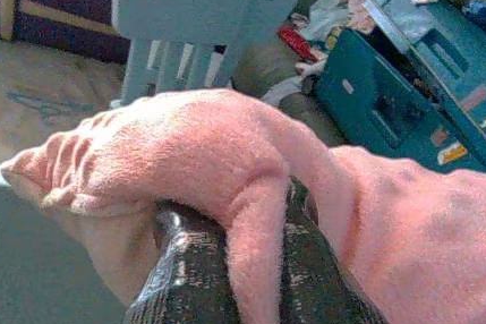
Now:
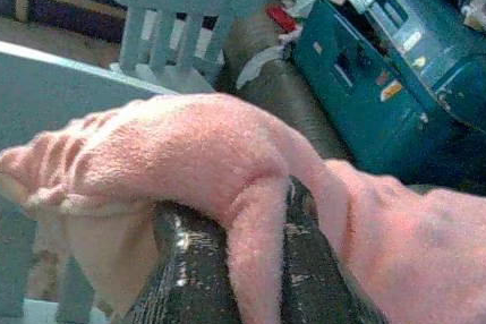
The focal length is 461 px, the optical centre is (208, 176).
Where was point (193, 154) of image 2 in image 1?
moved
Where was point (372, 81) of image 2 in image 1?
[425, 137]
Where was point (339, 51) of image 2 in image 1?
[377, 95]
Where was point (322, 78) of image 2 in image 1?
[355, 124]
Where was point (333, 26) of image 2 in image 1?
[370, 66]
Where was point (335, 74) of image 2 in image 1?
[374, 121]
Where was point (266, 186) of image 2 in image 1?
moved
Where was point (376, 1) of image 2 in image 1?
[422, 41]
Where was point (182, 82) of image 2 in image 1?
hidden
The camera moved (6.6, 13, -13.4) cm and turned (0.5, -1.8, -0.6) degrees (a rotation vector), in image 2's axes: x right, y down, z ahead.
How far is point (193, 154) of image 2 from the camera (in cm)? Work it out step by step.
Match in image 1: it moved, so can't triangulate
Depth by eye ≈ 8.2 cm
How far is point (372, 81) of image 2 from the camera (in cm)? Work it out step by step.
Match in image 1: (425, 137)
Lens distortion: small
Corrected for the turn = (425, 137) rotated by (-0.5, 1.8, 0.6) degrees = (443, 143)
Shift in x = 443 - 372 = 71 px
Pixels from centre = 443 - 208 = 235 px
Depth = (focal length × move right - pixels from centre × move ahead) / shift = (461 × 6.6 - 235 × (-13.4)) / 71 = (3042.6 - (-3149)) / 71 = 6191.6 / 71 = 87.2 cm
